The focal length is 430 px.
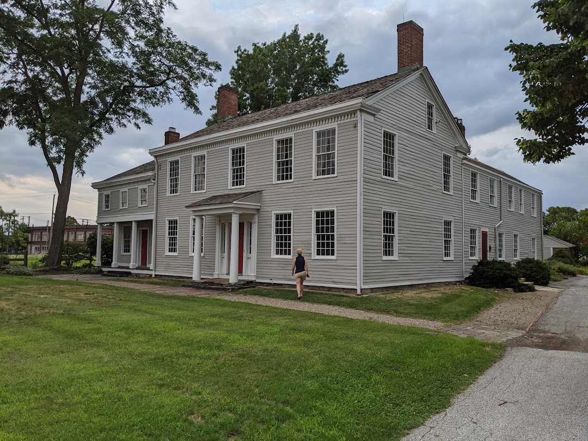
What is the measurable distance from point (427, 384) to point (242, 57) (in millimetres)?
38520

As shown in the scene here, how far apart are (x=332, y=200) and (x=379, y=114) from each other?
143 inches

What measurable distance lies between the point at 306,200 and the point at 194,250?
5.70m

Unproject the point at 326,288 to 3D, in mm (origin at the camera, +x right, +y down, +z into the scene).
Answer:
(1184, 2457, 15344)

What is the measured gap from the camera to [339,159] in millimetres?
15320

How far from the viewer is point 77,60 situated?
2405 centimetres

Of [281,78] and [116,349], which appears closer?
[116,349]

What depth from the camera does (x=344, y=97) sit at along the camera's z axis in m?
16.4

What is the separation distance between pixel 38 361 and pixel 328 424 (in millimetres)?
4081

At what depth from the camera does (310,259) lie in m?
15.8

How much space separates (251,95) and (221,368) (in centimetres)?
3481

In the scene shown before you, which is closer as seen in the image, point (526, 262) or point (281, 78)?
point (526, 262)

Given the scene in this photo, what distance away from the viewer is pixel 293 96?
39438mm

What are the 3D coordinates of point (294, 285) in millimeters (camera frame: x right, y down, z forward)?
(10, 2478, 16391)

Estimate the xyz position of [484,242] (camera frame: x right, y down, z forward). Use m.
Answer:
(10.45, 1.21, 23.44)

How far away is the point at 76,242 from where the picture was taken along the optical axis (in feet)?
108

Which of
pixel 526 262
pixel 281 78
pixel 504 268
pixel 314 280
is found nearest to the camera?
pixel 314 280

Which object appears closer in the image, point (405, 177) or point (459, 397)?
point (459, 397)

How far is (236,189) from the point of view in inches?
744

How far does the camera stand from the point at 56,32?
968 inches

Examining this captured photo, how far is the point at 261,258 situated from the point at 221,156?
5462 millimetres

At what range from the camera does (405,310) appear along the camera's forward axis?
39.2 feet

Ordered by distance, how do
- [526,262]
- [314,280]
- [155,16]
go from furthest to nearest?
[155,16] → [526,262] → [314,280]
